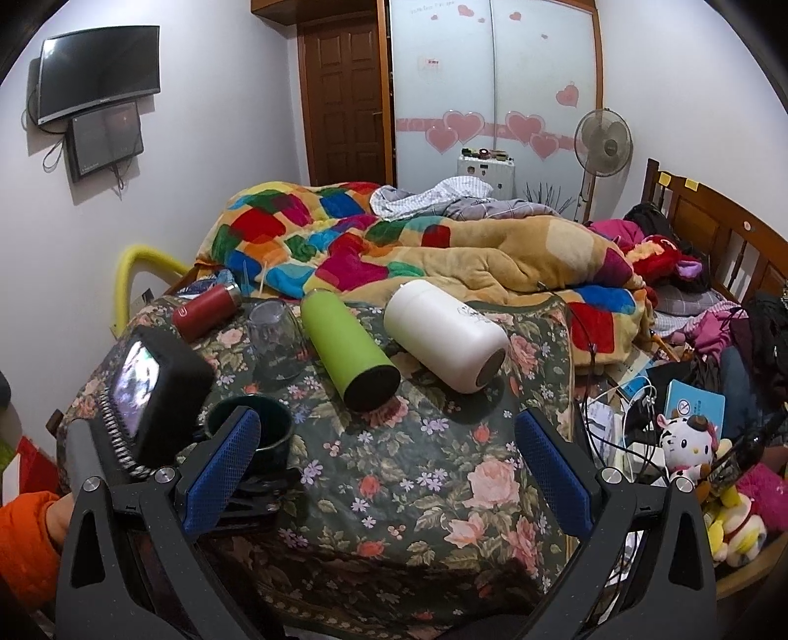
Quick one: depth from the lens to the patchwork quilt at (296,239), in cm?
Roughly 86.4 cm.
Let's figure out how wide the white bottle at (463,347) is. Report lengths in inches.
3.1 in wide.
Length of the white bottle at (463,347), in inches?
I'd say 5.6 in.
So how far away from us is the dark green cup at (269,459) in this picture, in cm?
About 20.1 cm from the camera.
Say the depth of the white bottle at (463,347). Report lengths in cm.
Approximately 28.4 cm.
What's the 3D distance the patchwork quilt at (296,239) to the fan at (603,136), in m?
approx 1.649 m
